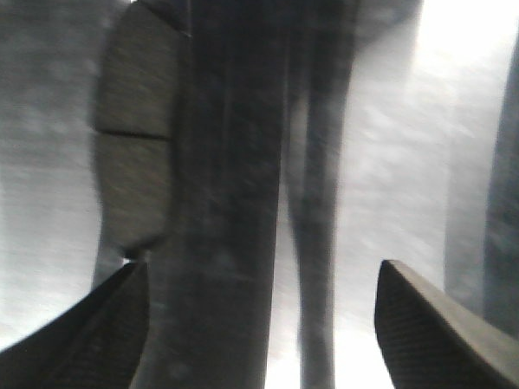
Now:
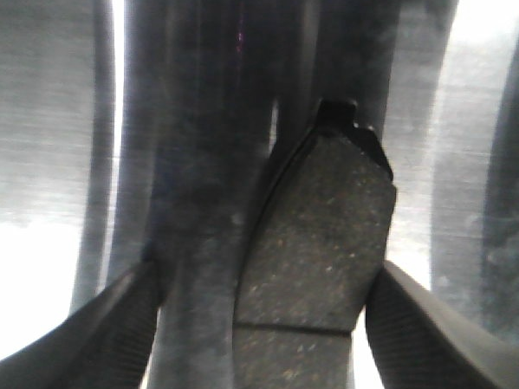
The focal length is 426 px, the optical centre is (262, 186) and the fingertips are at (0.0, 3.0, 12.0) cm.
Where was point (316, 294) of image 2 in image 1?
[137, 106]
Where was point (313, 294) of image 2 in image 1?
[135, 107]
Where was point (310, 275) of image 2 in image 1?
[131, 92]
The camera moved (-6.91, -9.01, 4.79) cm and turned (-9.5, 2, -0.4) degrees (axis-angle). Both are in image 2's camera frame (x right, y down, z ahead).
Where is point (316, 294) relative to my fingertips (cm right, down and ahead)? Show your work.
In image 1: (137, 106)
Lens distortion: small
With the camera's turn undone = (137, 106) rotated by (9.5, -2, 0.4) degrees = (115, 27)
Parallax in y = 27 − 294 = -267 px
Pixels from centre = 27 − 186 = -159 px
Depth = (focal length × move down − pixels from centre × move ahead) ÷ parallax = (426 × (-9.01) − (-159) × 4.79) ÷ (-267) = (-3838.26 − (-761.61)) ÷ (-267) = -3076.65 ÷ (-267) = 11.5 cm
Right of the camera = (x − centre x) × depth ÷ focal length = (316 − 262) × 11.5 ÷ 426 = 1.5 cm
Down from the camera = (y − centre y) × depth ÷ focal length = (294 − 186) × 11.5 ÷ 426 = 2.9 cm
Offset = (right, down, depth) − fingertips = (1.5, 2.9, 11.5) − (0.0, 3.0, 12.0) = (1.5, -0.1, -0.5) cm
Between the fingers? yes
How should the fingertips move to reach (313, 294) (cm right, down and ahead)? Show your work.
In image 1: (135, 107)
Lens distortion: small
With the camera's turn undone = (135, 107) rotated by (9.5, -2, 0.4) degrees = (113, 28)
Parallax in y = 28 − 294 = -266 px
Pixels from centre = 28 − 186 = -158 px
Depth = (focal length × move down − pixels from centre × move ahead) ÷ parallax = (426 × (-9.01) − (-158) × 4.79) ÷ (-266) = (-3838.26 − (-756.82)) ÷ (-266) = -3081.44 ÷ (-266) = 11.6 cm
Right of the camera = (x − centre x) × depth ÷ focal length = (313 − 262) × 11.6 ÷ 426 = 1.4 cm
Down from the camera = (y − centre y) × depth ÷ focal length = (294 − 186) × 11.6 ÷ 426 = 2.9 cm
Offset = (right, down, depth) − fingertips = (1.4, 2.9, 11.6) − (0.0, 3.0, 12.0) = (1.4, -0.1, -0.4) cm
Between the fingers? yes
